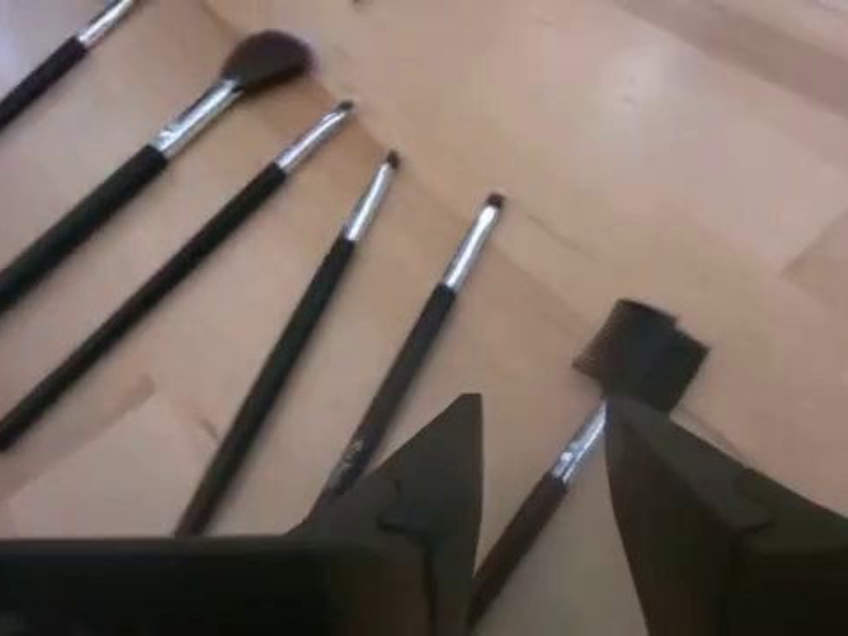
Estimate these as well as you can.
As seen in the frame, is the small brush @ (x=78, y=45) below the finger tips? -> no
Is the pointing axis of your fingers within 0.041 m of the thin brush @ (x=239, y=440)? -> no
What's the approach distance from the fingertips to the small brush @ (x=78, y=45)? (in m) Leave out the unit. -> 0.156
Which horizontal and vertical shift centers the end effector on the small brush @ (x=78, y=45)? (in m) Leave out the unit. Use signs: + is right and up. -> -0.178, +0.079
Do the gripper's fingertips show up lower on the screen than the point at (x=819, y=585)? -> no
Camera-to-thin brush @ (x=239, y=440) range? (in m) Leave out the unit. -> 0.136
